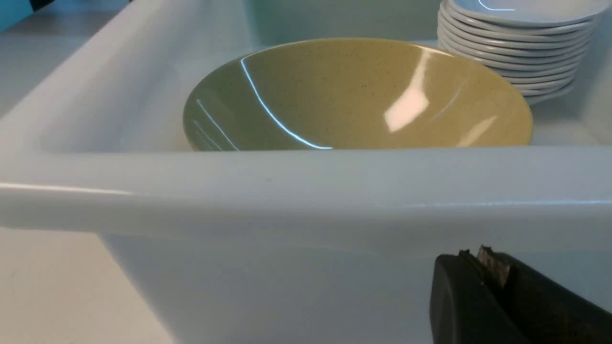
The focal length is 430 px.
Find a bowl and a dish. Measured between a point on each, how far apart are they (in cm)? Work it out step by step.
Bowl: pixel (343, 93), depth ≈ 35.7 cm
Dish: pixel (521, 13), depth ≈ 37.8 cm
Offset in the image plane ≈ 17.4 cm
Depth offset = 37.8 − 35.7 = 2.1 cm
Distance = √(offset in the image plane² + depth offset²) = √(17.4² + 2.1²) = 17.5 cm
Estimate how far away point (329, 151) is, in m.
0.136
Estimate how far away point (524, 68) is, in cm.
36.5
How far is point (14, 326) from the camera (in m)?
0.255
